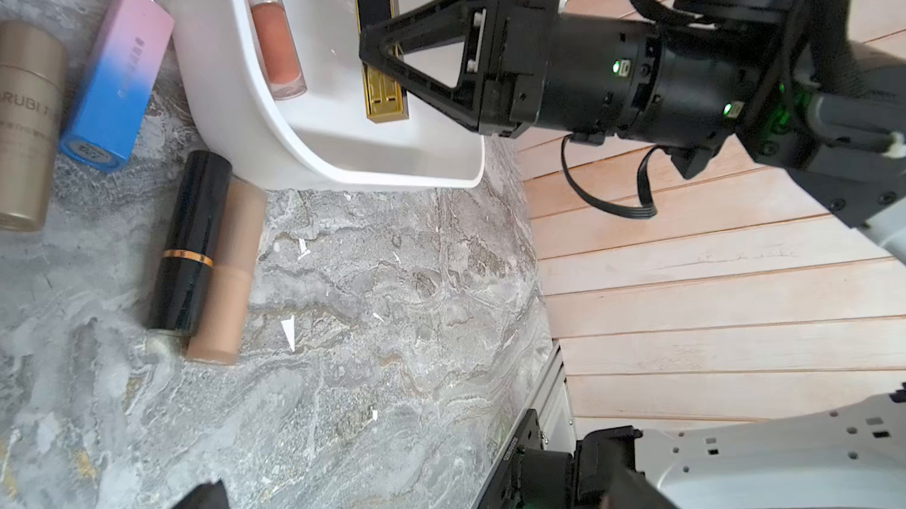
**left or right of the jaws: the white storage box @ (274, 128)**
left

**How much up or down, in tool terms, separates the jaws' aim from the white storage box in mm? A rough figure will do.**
61 up

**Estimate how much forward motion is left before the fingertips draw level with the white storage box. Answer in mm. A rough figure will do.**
102

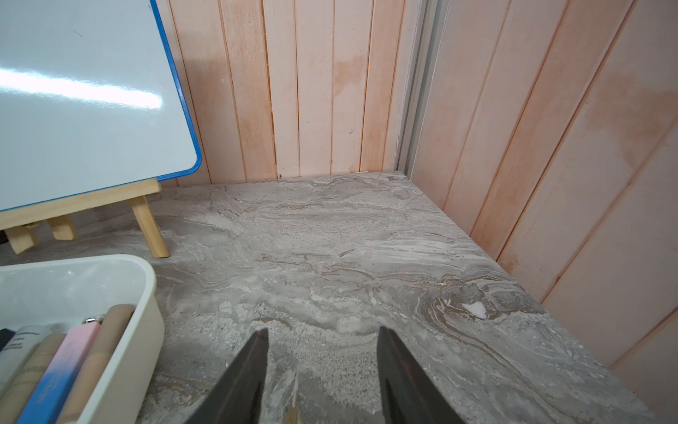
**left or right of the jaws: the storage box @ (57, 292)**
left

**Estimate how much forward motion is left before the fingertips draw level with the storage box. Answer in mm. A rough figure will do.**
92

